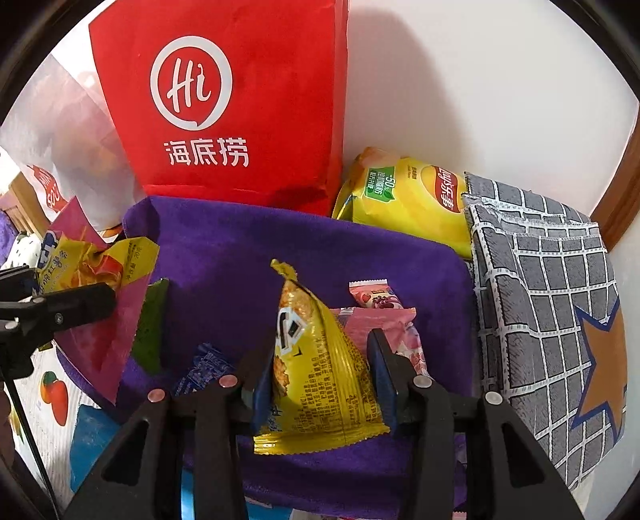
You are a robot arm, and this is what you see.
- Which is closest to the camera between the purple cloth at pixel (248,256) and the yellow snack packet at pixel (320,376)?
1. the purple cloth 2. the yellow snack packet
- 2
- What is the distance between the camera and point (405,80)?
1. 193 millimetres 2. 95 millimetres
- 1
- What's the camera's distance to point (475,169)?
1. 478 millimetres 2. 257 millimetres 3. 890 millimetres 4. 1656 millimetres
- 2
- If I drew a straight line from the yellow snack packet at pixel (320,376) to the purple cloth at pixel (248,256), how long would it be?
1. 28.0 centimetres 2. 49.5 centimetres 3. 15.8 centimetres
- 3
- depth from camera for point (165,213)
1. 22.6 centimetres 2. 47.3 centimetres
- 1
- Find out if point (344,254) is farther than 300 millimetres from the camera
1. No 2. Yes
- 1
